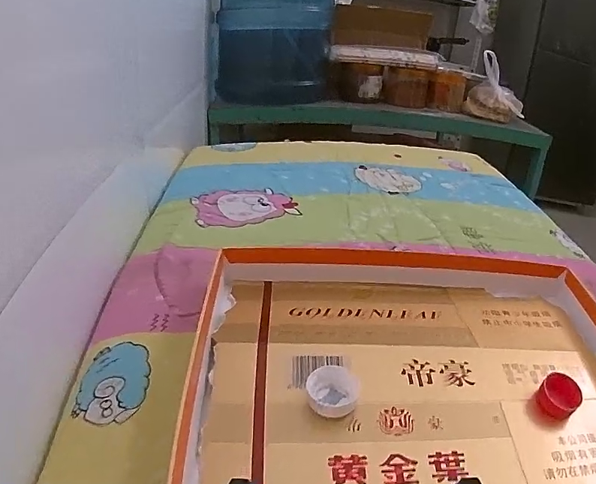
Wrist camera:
Which has more distance from the camera: the green bench at (x=378, y=115) or the dark fridge at (x=580, y=55)? Return JSON. -> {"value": "dark fridge"}
between the spot at pixel (x=552, y=190) and the spot at pixel (x=288, y=230) which is further from camera
Return JSON. -> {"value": "spot at pixel (x=552, y=190)"}
How much is the distance from the dark fridge at (x=580, y=55) to the green bench at (x=378, y=115) in m? Round it. Return JSON. -> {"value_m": 1.41}
